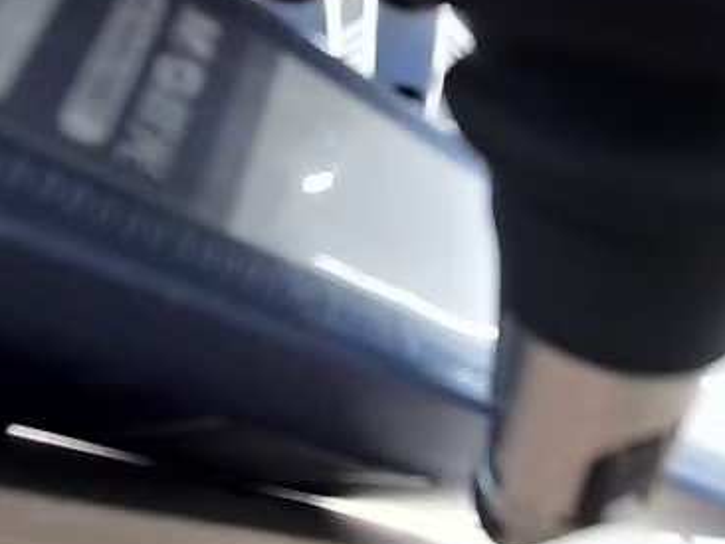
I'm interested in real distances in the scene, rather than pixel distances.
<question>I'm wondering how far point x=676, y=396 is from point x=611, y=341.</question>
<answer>0.6 inches.</answer>
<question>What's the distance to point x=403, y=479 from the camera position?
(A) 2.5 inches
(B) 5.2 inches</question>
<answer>B</answer>
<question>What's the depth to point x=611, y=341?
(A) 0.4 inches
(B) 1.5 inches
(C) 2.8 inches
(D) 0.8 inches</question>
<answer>C</answer>
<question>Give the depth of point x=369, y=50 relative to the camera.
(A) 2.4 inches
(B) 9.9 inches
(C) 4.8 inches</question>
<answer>C</answer>
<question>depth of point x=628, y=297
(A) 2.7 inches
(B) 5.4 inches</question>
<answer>A</answer>
